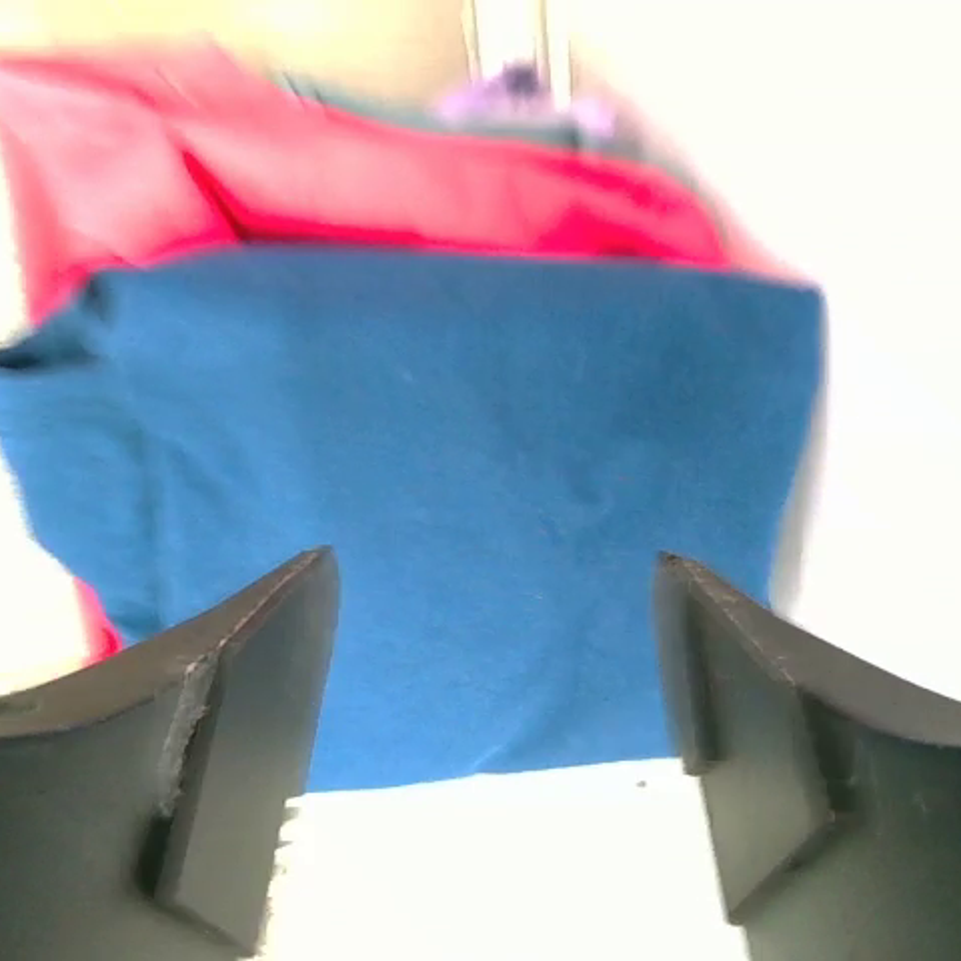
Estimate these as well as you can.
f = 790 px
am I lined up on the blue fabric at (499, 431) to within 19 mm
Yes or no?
no

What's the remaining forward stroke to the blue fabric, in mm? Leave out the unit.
75

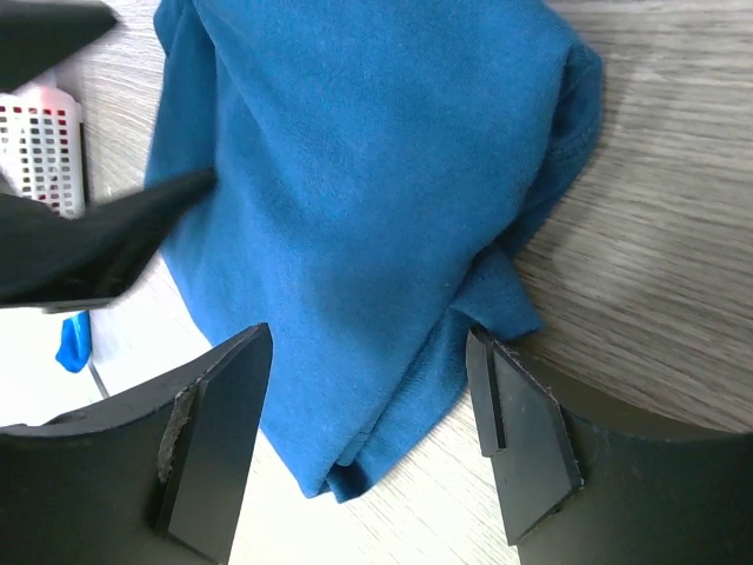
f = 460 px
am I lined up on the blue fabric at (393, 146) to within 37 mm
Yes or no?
no

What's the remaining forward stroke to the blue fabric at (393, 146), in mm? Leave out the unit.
30

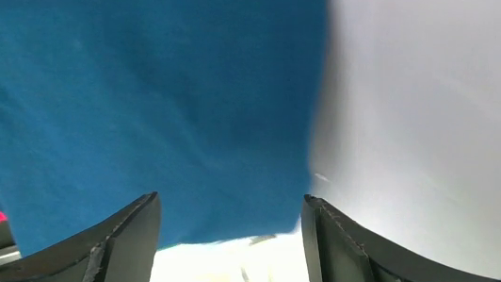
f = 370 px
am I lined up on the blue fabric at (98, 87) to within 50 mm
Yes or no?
no

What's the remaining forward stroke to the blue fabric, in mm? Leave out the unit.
65

